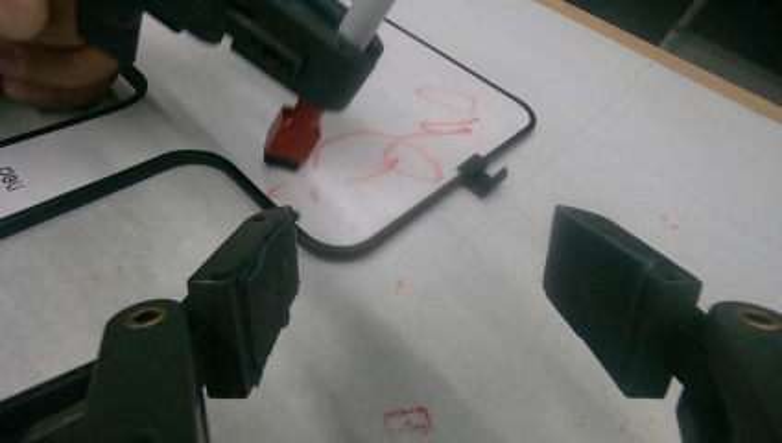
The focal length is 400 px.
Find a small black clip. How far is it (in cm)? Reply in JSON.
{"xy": [482, 181], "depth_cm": 18.7}
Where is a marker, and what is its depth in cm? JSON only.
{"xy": [294, 131], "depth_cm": 15.2}
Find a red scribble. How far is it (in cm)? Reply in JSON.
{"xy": [408, 421], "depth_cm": 11.8}
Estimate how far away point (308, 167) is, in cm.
17.2
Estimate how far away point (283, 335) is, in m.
0.127
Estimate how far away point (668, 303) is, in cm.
6.6
